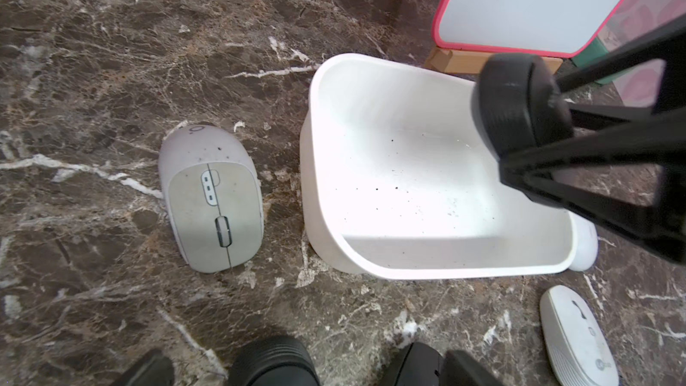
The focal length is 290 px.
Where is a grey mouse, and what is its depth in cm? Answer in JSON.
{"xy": [211, 189], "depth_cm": 18.6}
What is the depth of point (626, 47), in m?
0.14
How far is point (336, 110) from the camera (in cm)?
26.4
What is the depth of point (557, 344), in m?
0.27
